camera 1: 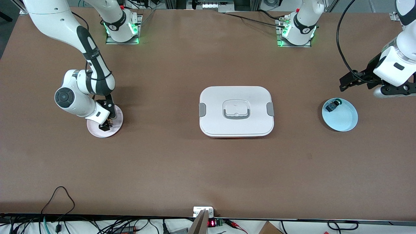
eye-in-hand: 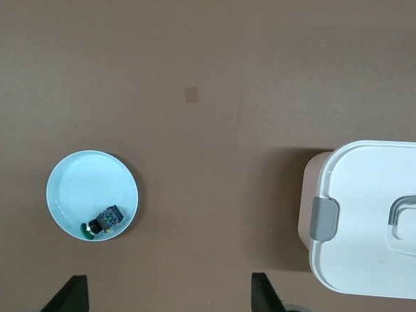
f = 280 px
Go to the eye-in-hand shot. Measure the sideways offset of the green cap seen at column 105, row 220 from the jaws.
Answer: left: 156 mm
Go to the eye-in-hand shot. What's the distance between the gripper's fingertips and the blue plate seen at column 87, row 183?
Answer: approx. 446 mm
